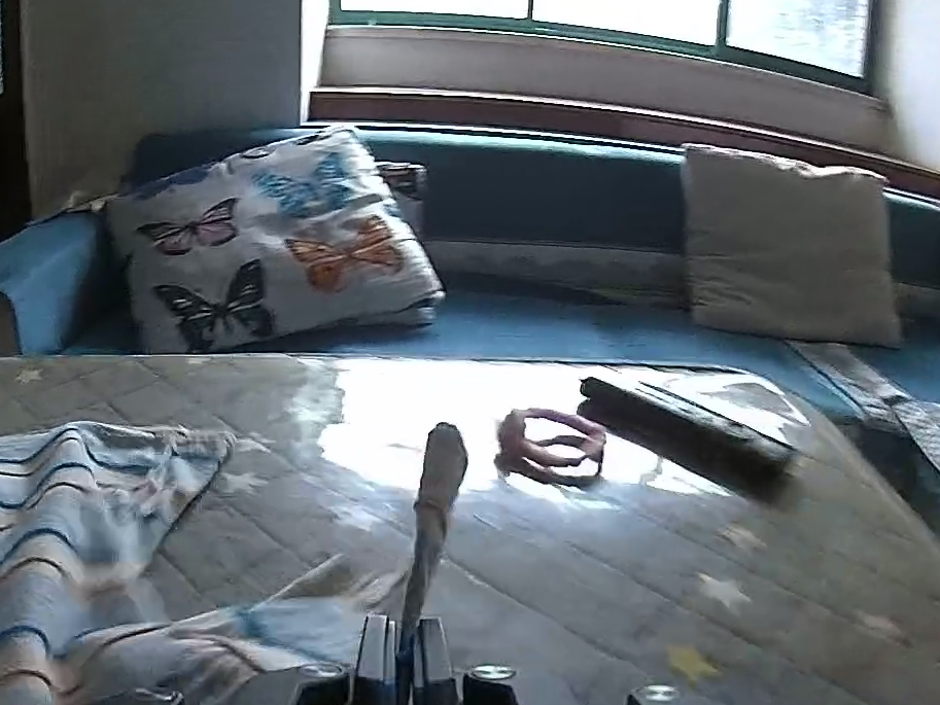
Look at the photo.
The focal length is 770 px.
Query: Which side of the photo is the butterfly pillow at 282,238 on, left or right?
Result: left
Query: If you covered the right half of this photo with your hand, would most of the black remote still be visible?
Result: no
